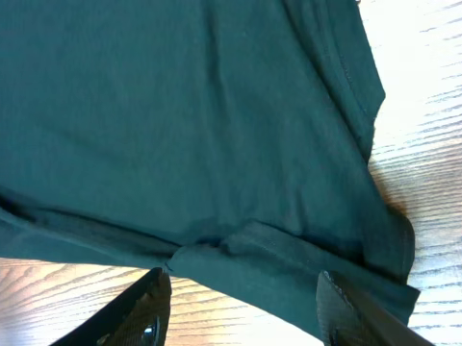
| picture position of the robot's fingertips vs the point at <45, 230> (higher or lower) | lower |
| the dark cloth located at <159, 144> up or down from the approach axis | down |
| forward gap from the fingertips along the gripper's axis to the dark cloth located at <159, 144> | 20 centimetres |
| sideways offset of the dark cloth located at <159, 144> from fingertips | left: 8 centimetres |
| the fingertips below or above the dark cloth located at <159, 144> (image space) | below |
